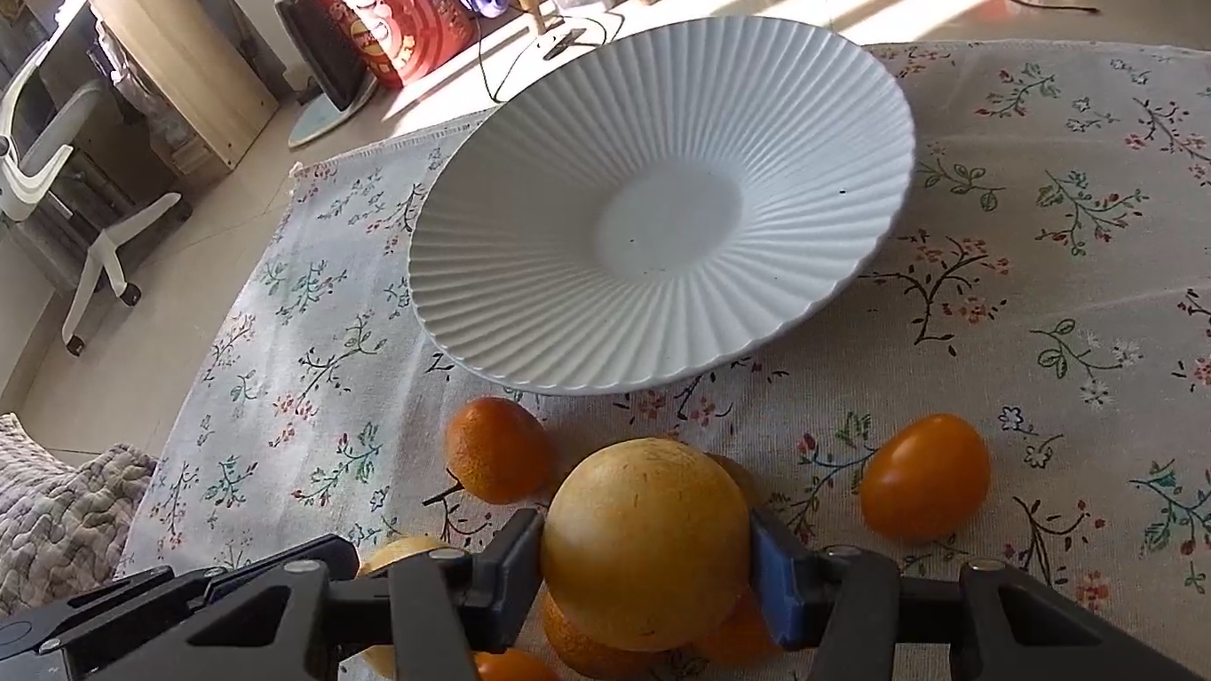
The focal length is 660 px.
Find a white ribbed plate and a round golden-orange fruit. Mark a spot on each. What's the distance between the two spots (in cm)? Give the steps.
White ribbed plate: at (691, 186), depth ≈ 28.0 cm
Round golden-orange fruit: at (646, 523), depth ≈ 12.0 cm
Offset in the image plane ≈ 11.0 cm
Depth offset = 28.0 - 12.0 = 16.0 cm
Distance = √(offset in the image plane² + depth offset²) = √(11.0² + 16.0²) = 19.4 cm
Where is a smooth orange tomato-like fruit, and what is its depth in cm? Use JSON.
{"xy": [927, 479], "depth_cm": 15.5}
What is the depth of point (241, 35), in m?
1.440
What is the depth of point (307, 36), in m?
1.102
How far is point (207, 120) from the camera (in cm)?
139.8
